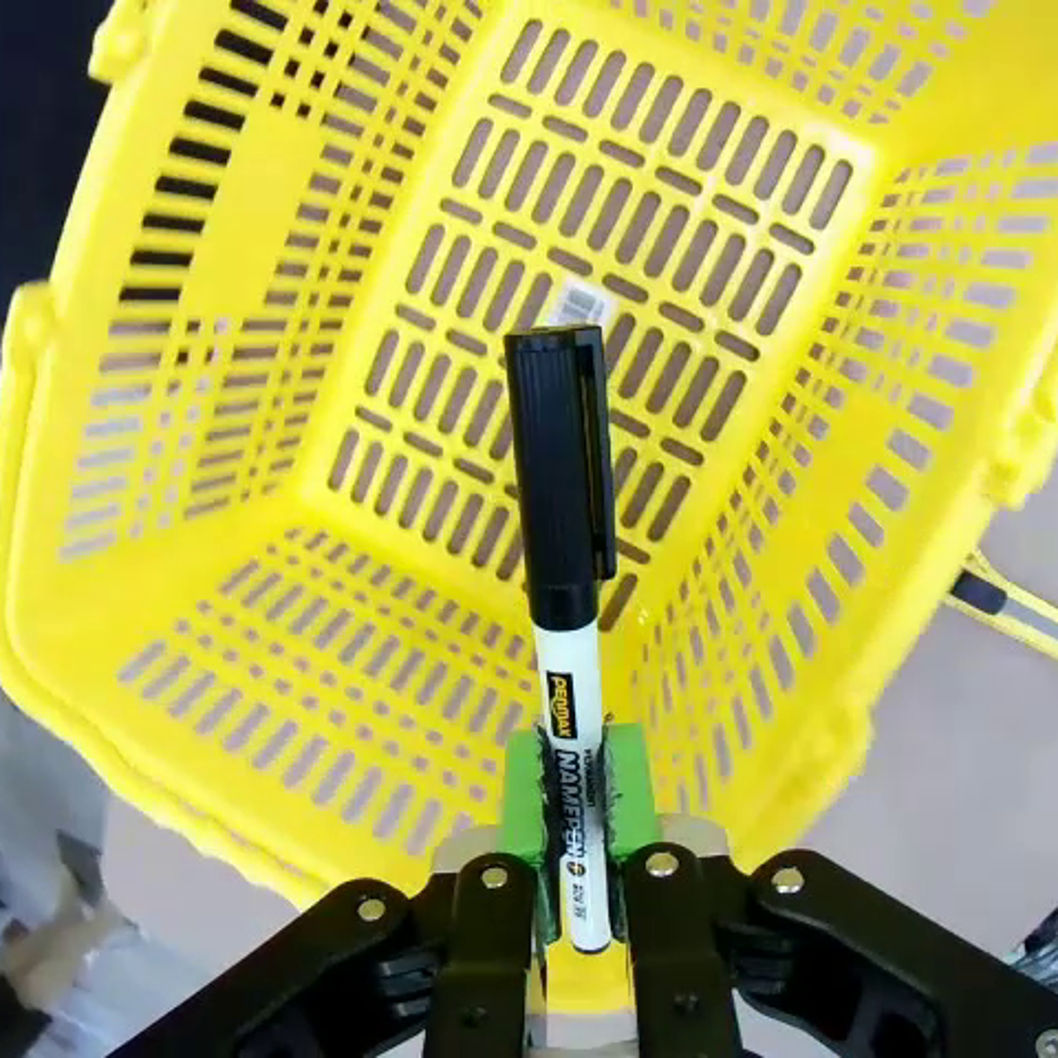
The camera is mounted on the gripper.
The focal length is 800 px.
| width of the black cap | 1.4 cm. |
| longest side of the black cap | 4.7 cm. |
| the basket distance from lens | 31.1 cm. |
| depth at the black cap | 11.4 cm. |
